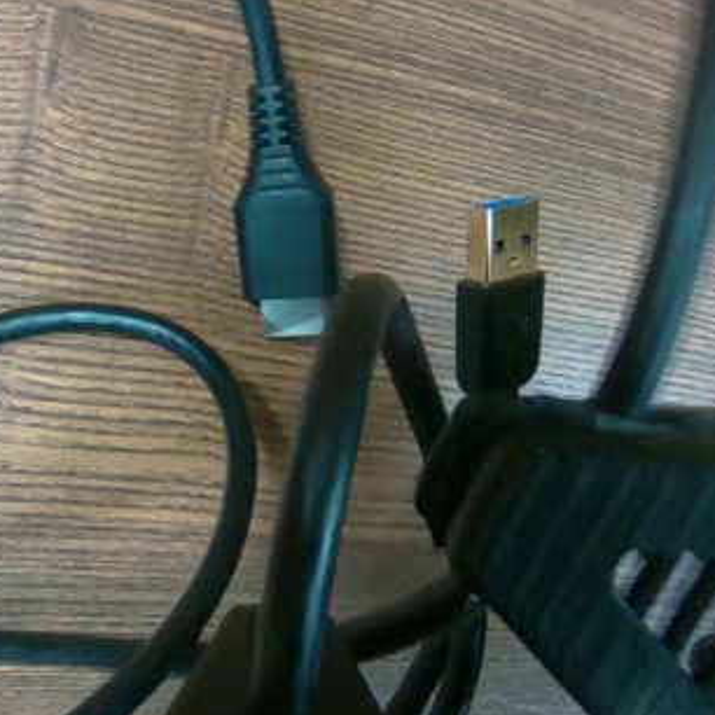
How long does the plug at (286,202) measure from end to end? I need it in cm.
Answer: 5.4 cm
Width of the plug at (286,202) please. I need it in cm.
Answer: 2.1 cm
How far away from the viewer does the plug at (286,202) sit? I need it in cm.
Answer: 16.0 cm
